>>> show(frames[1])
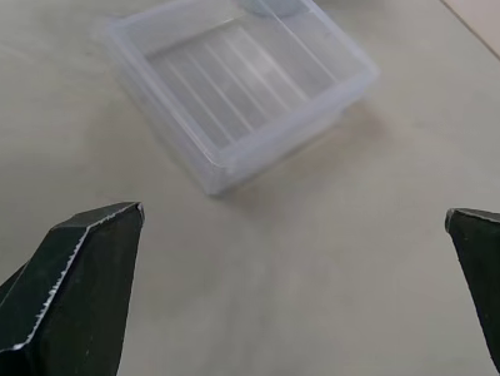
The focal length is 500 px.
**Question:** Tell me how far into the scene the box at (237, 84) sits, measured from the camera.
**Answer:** That's 10.5 inches.

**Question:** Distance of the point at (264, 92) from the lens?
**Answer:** Estimated at 10.6 inches.

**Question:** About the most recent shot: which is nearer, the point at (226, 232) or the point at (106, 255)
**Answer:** The point at (106, 255) is closest.

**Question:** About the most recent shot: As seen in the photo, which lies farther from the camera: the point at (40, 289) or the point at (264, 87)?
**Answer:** The point at (264, 87) is further away.

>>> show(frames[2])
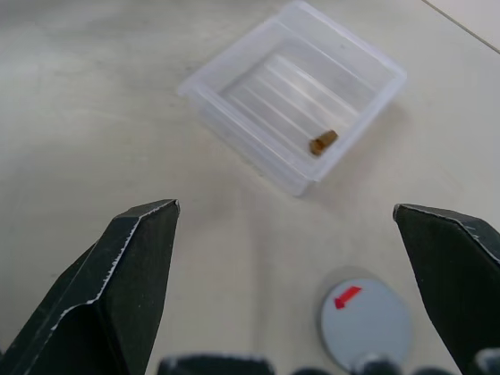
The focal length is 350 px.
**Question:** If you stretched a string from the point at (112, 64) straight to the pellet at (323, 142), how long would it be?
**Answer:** My estimate is 6.2 inches.

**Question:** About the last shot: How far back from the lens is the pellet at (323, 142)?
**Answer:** Maybe 9.0 inches.

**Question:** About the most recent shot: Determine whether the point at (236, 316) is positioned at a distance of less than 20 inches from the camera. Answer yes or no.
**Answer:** yes

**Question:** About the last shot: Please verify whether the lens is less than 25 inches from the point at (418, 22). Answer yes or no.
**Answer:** yes

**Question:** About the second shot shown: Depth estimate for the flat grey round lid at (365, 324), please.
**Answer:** 7.4 inches, roughly.

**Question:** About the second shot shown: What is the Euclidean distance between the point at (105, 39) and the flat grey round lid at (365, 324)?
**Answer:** Around 10.1 inches.

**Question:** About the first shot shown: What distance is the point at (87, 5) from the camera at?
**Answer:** Somewhere near 10.7 inches.

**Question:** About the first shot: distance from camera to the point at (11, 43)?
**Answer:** 9.9 inches, roughly.

